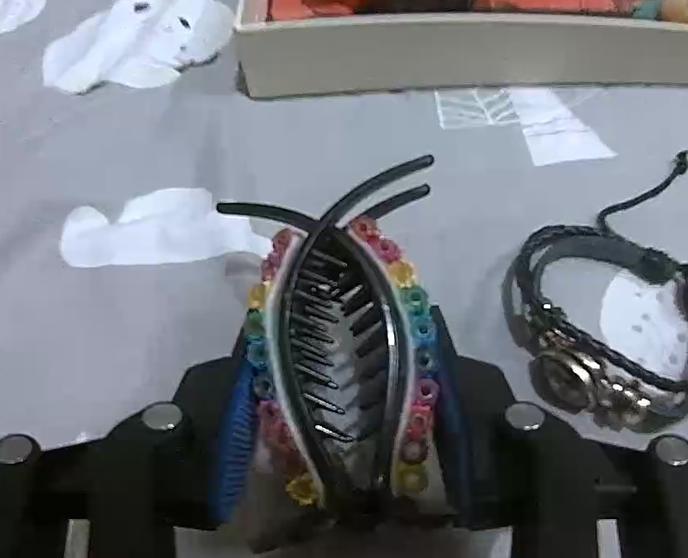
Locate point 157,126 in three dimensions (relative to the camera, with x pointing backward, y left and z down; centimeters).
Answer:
(-18.7, 7.5, -5.9)

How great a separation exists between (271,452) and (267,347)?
21 mm

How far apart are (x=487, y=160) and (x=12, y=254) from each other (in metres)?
0.174

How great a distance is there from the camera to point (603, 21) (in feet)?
0.551

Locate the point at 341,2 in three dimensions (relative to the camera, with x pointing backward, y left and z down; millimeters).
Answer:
(-233, 1, -140)

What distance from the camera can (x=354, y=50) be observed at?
7.02 inches

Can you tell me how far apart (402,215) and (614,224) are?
0.073 m

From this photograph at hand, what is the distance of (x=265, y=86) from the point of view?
0.189 metres

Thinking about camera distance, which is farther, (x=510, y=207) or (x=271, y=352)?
(x=510, y=207)

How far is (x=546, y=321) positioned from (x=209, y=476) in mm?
92

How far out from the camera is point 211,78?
0.666ft

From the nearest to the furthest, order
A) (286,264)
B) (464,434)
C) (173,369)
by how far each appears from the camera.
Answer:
1. (464,434)
2. (286,264)
3. (173,369)

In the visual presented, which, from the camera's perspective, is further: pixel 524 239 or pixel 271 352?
pixel 524 239

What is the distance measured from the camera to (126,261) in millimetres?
154

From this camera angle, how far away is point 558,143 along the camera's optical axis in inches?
6.91

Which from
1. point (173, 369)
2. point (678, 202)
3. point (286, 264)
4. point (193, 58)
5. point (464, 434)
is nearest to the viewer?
point (464, 434)

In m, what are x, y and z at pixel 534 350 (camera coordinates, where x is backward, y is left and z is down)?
(-0.132, -0.051, 0.021)

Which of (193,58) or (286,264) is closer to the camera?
(286,264)

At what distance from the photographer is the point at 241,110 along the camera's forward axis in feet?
0.627

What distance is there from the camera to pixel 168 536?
58 mm

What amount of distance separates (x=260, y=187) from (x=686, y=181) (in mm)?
161

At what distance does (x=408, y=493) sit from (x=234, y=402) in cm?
3.4

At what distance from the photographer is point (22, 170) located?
0.178 meters
